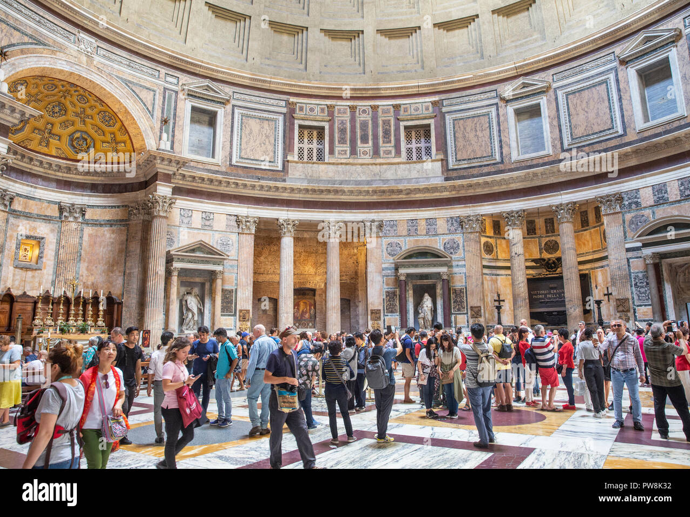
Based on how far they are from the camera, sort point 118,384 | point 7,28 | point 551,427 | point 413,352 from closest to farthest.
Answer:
point 118,384
point 551,427
point 413,352
point 7,28

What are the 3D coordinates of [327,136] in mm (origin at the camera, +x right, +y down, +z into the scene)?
(-933, -6411, 22926)

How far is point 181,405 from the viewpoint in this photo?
4.64 meters

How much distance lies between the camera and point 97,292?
1891 centimetres

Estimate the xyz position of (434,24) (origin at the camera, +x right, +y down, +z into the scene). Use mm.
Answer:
(4827, -12679, 23667)

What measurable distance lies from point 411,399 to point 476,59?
1931 centimetres

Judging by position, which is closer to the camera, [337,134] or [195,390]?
[195,390]

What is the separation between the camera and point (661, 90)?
1822 centimetres

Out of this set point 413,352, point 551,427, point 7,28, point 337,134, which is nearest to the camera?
point 551,427

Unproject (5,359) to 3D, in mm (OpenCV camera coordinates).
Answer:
(-5591, 1663, 7247)

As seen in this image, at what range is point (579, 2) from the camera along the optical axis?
20592 millimetres

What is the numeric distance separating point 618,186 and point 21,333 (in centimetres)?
2400

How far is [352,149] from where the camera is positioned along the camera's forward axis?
22.9 meters

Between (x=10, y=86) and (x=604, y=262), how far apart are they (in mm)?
25828

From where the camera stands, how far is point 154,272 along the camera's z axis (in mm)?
17940

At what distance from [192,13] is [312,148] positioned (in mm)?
8554

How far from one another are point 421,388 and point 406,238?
43.3 ft

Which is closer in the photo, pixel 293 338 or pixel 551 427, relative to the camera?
pixel 293 338

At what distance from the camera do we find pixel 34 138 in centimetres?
1867

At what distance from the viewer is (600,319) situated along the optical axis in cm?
1808

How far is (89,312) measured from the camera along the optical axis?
1635cm

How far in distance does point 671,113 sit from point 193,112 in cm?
2091

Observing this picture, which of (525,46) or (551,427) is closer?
(551,427)
